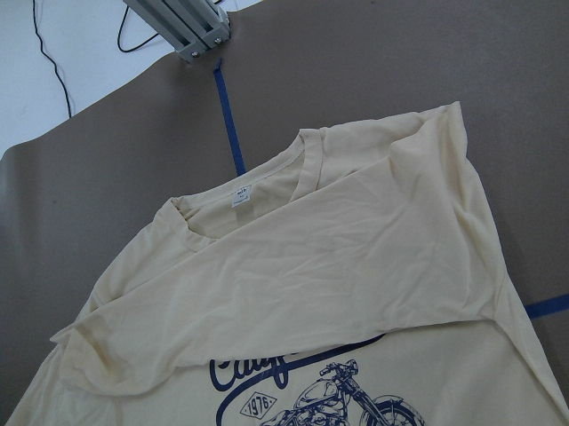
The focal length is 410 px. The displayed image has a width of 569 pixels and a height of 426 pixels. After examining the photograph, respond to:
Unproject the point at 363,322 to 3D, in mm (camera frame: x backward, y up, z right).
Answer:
(-340, -92, 64)

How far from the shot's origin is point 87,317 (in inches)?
18.10

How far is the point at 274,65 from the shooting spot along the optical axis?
45.0cm

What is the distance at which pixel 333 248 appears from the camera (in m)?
0.369

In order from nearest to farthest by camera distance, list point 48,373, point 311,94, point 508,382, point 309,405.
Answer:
1. point 508,382
2. point 309,405
3. point 311,94
4. point 48,373

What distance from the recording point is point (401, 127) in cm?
37.1

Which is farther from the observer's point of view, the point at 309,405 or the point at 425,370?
the point at 309,405

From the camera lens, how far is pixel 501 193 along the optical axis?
32.6cm

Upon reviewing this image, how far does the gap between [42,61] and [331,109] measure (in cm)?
71.4

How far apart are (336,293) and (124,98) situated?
1.260 feet

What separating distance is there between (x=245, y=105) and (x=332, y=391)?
30.1 centimetres

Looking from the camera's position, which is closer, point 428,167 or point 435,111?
point 428,167

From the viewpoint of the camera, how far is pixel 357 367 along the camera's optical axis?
0.337 m

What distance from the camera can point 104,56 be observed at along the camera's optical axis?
2.465 feet

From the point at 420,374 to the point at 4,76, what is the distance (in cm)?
99.4

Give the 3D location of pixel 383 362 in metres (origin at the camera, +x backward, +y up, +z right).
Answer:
(-0.330, -0.121, 0.079)

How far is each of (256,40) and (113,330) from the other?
36.2 cm

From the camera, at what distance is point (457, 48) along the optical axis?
36.9cm

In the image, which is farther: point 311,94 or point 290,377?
point 311,94

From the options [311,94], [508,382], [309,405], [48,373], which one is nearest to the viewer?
[508,382]

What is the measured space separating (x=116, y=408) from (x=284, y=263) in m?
0.242

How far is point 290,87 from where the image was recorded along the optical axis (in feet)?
1.424

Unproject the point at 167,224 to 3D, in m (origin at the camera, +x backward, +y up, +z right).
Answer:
(-0.449, -0.015, -0.129)
